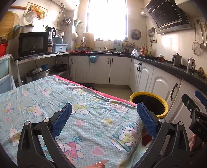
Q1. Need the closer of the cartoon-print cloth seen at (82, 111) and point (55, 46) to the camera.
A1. cartoon-print cloth seen at (82, 111)

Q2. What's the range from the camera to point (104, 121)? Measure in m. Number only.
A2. 0.25

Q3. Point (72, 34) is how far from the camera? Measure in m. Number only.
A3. 1.58

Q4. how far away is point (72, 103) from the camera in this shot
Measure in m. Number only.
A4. 0.33

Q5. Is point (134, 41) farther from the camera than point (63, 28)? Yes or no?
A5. Yes.

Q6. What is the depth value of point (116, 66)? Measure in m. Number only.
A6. 1.52

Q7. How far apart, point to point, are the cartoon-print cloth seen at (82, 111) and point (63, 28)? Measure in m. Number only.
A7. 1.95

